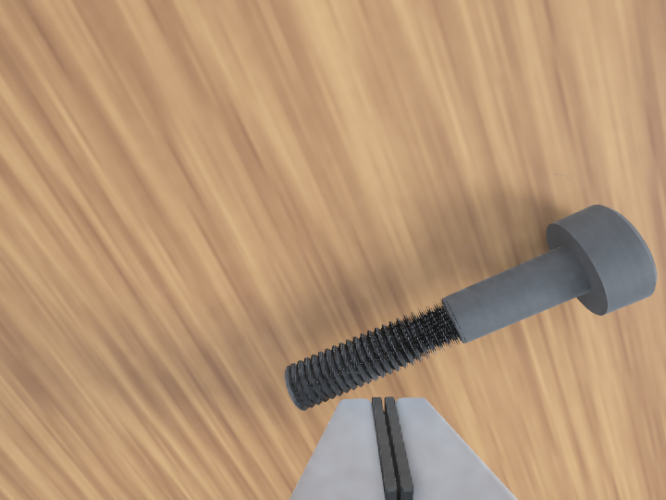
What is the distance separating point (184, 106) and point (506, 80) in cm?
5.9

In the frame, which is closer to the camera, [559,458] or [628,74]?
[628,74]

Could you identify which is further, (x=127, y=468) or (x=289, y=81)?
(x=127, y=468)

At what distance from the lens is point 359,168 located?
0.083 metres

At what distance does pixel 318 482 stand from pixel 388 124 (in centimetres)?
6.2

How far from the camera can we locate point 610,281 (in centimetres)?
7.1

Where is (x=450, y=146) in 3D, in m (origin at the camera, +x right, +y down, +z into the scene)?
(0.023, -0.020, 0.082)

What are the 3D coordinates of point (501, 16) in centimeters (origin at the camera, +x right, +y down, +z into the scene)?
(2.9, -4.1, 7.4)

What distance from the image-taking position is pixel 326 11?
2.91 inches

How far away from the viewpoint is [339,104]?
7.9 cm

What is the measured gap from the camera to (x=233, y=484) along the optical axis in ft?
0.363

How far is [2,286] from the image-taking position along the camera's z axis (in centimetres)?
9.1

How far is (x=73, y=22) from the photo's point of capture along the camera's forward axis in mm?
74

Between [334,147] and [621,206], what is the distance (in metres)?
0.059

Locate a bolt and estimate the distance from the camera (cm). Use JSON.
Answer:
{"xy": [499, 301], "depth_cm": 7.8}

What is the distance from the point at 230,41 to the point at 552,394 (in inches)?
4.09

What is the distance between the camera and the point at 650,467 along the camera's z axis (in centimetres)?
10.9
